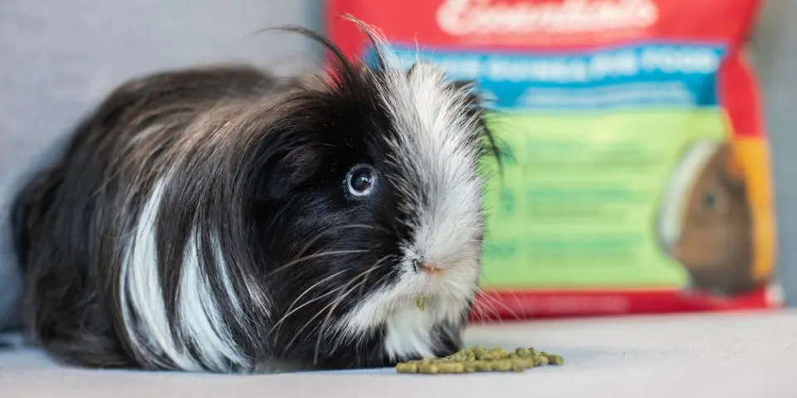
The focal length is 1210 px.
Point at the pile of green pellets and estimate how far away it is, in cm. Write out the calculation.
Pixel: (481, 361)
Endpoints: (396, 367), (560, 357)
Size in pixels = √((560 − 396)² + (367 − 357)²) = 164 px
True size ≈ 7.3 cm
Distance = focal length × true size ÷ size in pixels = 1210 × 7.3 ÷ 164 = 53.9 cm
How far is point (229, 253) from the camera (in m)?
0.543
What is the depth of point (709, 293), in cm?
76.7
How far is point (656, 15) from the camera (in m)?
0.777
